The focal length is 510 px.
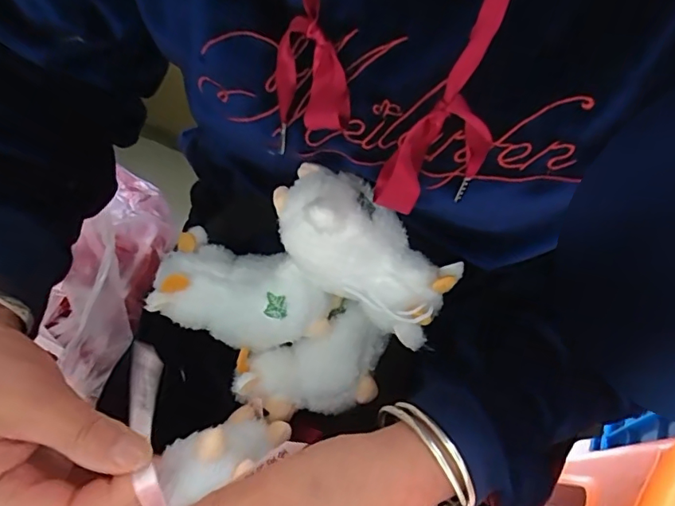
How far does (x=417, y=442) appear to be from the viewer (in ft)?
0.83

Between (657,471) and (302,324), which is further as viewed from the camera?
(657,471)

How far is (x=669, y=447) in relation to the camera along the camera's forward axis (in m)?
0.46

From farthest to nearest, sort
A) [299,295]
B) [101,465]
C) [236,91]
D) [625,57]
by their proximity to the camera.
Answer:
[299,295] > [236,91] > [101,465] > [625,57]

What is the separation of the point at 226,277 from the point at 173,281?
3.4cm

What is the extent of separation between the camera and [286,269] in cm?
32.1

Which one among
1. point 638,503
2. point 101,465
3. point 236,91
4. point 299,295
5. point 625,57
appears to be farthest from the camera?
point 638,503

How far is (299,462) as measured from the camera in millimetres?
256

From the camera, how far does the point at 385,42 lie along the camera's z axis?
237 mm

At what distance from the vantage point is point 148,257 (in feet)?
1.90

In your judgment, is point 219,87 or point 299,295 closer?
point 219,87

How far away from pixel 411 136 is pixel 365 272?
104mm

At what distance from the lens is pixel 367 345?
357 millimetres

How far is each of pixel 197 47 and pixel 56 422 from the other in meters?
0.20

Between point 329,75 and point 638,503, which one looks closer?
point 329,75

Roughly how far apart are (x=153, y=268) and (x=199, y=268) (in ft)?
0.81

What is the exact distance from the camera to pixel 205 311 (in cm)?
34.2

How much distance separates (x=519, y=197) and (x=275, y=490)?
7.52 inches

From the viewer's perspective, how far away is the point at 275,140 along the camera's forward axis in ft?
0.99

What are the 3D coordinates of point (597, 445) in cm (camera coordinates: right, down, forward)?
(27.6, 20.4, 52.4)

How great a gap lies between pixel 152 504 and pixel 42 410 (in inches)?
2.92

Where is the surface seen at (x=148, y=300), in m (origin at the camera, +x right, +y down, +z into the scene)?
(-0.121, 0.030, 0.334)

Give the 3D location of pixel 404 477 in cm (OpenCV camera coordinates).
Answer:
(3.3, 11.0, 24.6)
